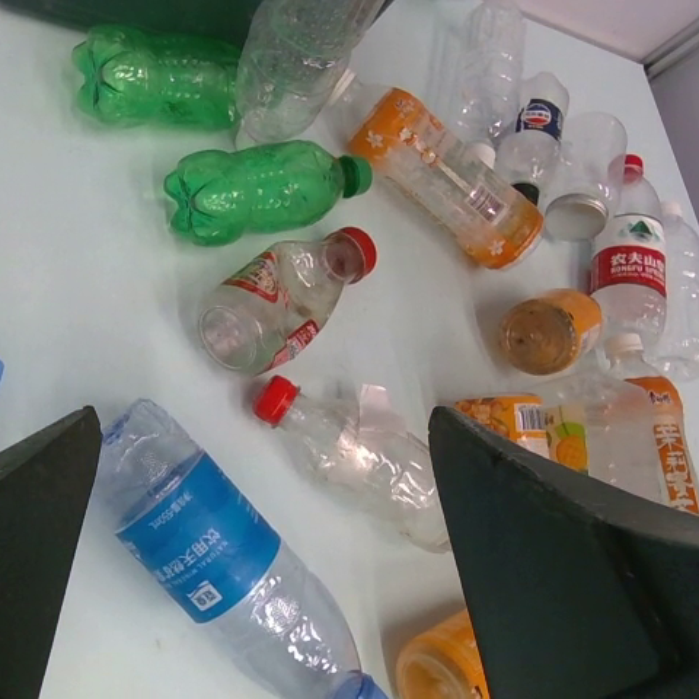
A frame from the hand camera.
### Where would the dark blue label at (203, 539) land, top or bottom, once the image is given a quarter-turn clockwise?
Top.

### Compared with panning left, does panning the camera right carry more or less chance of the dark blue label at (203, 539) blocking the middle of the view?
Less.

